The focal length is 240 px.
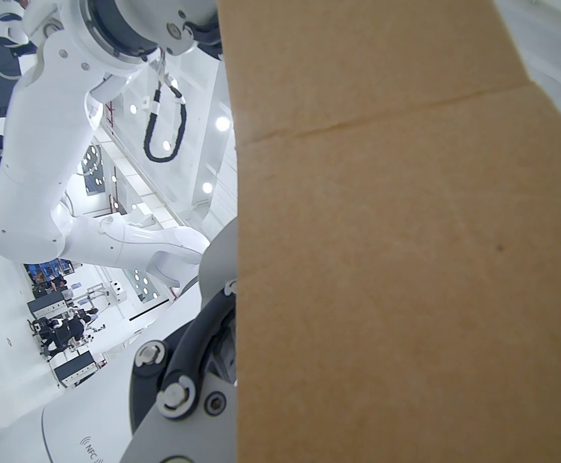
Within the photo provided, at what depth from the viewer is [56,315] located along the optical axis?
4.868m

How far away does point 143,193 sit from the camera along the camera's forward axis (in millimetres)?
6218

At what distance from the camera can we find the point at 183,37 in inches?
6.06

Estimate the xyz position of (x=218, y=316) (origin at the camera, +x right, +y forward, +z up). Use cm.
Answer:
(-2.1, 8.0, -2.9)

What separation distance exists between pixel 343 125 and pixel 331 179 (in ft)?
0.045

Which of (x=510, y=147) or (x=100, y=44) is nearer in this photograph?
(x=510, y=147)

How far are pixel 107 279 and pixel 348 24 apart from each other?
735.3 cm

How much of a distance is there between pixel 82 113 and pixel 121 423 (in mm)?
382

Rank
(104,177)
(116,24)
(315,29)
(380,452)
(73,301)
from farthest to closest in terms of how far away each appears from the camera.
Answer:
1. (104,177)
2. (73,301)
3. (116,24)
4. (315,29)
5. (380,452)

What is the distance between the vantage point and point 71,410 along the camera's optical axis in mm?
283

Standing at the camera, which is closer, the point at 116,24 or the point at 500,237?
the point at 500,237

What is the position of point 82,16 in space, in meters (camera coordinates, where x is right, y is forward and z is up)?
(-0.145, 0.154, 0.159)

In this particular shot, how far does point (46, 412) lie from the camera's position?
0.281 meters

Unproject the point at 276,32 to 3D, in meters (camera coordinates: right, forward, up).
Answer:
(-0.001, 0.063, 0.053)

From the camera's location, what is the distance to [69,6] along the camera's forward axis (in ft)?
0.501

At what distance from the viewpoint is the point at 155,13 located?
14.4cm

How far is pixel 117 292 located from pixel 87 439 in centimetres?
684.6

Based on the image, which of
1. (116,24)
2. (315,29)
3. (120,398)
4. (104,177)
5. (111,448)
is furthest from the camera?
(104,177)

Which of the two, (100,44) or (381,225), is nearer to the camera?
(381,225)

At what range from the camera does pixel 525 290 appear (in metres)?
0.046

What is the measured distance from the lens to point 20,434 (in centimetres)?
23.8

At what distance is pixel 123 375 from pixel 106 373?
4.2 centimetres

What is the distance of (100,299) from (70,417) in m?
6.896
